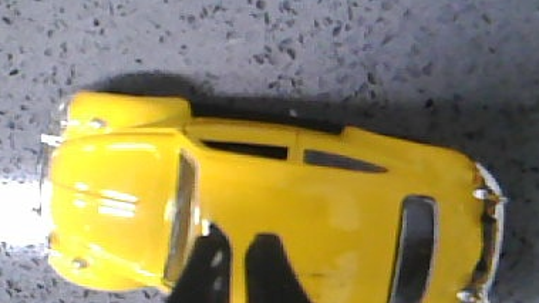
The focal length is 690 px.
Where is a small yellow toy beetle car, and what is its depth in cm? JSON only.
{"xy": [388, 224], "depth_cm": 14.7}
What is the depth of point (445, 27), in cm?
17.6
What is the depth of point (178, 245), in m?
0.153
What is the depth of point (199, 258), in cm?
10.4
